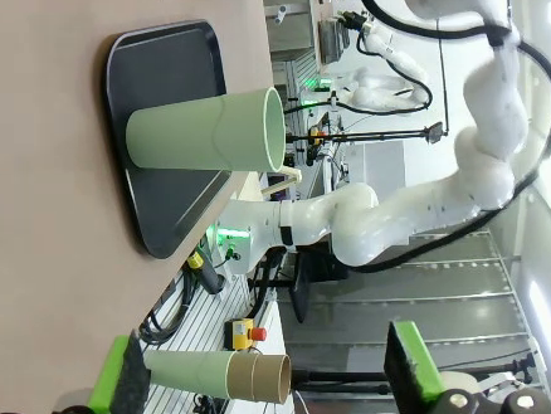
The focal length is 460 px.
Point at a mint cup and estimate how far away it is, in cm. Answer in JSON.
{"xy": [234, 132], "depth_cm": 41.8}
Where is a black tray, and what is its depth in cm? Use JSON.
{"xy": [159, 66], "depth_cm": 55.8}
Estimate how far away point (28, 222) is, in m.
0.324
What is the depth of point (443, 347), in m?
3.502
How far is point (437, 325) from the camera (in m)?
3.626
